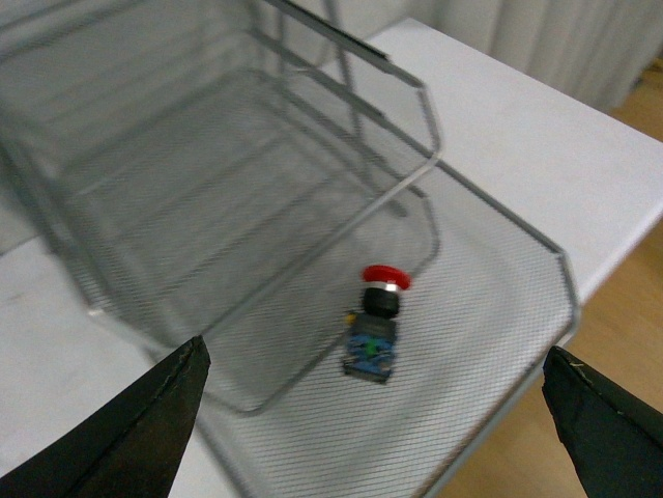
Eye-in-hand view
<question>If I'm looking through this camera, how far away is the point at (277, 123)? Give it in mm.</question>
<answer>Around 530mm.</answer>
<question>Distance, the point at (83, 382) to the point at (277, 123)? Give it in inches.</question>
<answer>Around 14.2in.</answer>
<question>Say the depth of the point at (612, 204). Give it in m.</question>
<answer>Around 0.459m.</answer>
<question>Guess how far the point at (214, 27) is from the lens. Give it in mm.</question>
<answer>Around 454mm.</answer>
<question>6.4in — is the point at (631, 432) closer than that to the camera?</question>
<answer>Yes.</answer>
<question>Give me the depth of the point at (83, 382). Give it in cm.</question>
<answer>Around 38.7cm.</answer>
